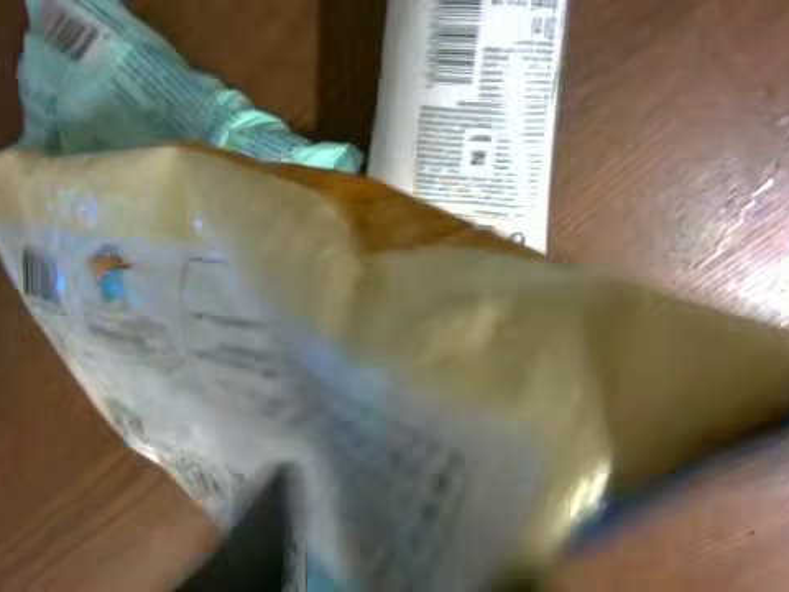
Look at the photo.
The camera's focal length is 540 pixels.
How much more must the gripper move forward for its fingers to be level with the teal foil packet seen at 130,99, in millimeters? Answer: The teal foil packet seen at 130,99: 119mm.
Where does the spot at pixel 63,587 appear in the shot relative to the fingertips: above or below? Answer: The spot at pixel 63,587 appears below the fingertips in the shot.
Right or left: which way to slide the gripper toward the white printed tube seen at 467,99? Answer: The white printed tube seen at 467,99? right.
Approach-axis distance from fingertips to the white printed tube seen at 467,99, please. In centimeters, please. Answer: Something like 8.6cm.
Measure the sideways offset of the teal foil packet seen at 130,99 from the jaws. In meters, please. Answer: Should be 0.077m to the left.
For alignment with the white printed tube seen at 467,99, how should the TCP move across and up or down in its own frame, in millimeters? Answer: Move the gripper 31mm to the right and 59mm up.
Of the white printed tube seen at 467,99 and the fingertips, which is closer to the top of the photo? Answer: The white printed tube seen at 467,99 is closer to the top edge than the fingertips.
